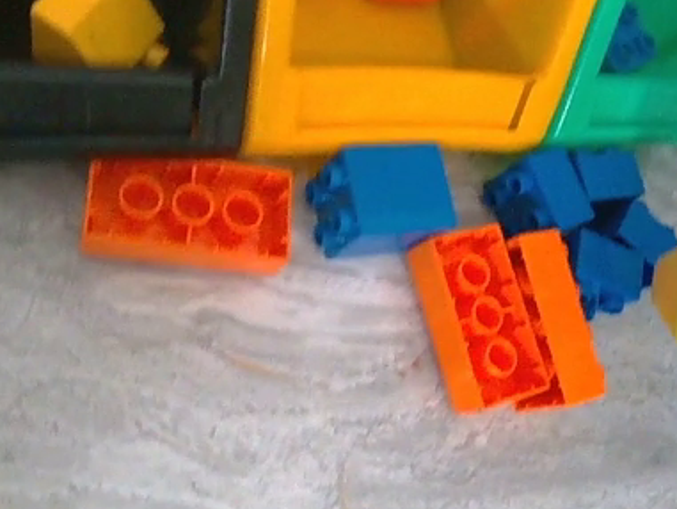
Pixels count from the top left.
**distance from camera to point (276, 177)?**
It's 23.3cm away.

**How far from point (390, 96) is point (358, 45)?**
I'd say 5.9cm.

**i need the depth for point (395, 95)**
23.5cm, roughly.

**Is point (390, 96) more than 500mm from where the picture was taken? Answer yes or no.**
No

